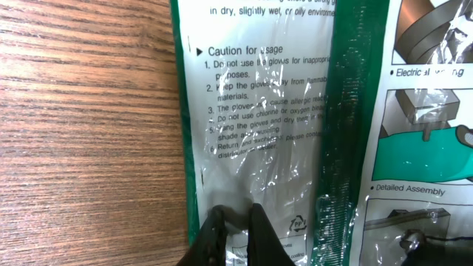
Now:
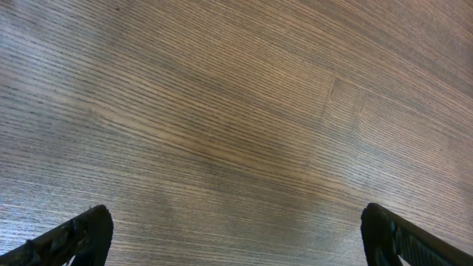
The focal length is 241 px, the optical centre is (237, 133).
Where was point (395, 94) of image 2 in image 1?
out of view
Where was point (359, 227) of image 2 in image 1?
on the gripper
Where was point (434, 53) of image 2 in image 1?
out of view
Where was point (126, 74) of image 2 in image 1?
out of view
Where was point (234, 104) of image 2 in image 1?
out of view
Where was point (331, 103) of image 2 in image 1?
out of view
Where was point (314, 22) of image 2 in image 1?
out of view
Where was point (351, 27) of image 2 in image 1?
out of view
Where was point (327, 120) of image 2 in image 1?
out of view
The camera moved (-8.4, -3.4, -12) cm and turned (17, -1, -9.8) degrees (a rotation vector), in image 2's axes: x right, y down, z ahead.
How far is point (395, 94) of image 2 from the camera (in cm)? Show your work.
In image 1: out of view, so can't triangulate
Depth ≈ 23.1 cm
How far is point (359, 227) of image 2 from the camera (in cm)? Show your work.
In image 1: it moves with the camera, so can't triangulate
Depth ≈ 8.8 cm
